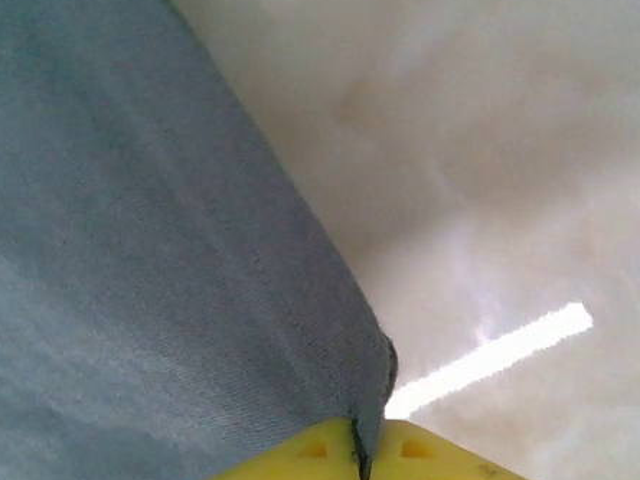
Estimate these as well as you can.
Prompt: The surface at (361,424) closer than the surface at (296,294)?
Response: yes

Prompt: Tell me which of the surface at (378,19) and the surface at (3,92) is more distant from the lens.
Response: The surface at (3,92), I'd say.

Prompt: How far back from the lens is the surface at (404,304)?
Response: 130 mm.

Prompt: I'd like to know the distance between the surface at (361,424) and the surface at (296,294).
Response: Somewhere around 50 mm.

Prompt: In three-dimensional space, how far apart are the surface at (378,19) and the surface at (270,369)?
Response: Looks like 84 mm.

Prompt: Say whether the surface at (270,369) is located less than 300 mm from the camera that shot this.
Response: yes

